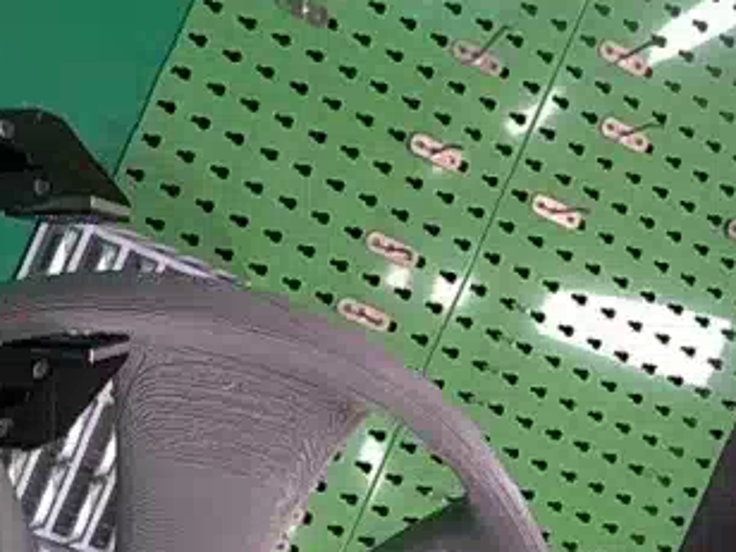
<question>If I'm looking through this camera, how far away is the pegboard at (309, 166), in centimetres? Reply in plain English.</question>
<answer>The pegboard at (309, 166) appears at a camera distance of 69.9 centimetres.</answer>
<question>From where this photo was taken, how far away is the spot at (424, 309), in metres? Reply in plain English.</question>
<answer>The spot at (424, 309) lies at roughly 0.733 metres from the camera.</answer>
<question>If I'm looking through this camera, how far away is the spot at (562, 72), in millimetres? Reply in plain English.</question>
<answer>The depth of the spot at (562, 72) is 757 millimetres.</answer>
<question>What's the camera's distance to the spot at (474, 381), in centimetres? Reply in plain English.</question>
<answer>The spot at (474, 381) is at a depth of 75.1 centimetres.</answer>
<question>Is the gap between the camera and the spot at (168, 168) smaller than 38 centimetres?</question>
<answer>nope</answer>
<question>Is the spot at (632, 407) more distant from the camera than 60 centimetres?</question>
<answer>yep</answer>
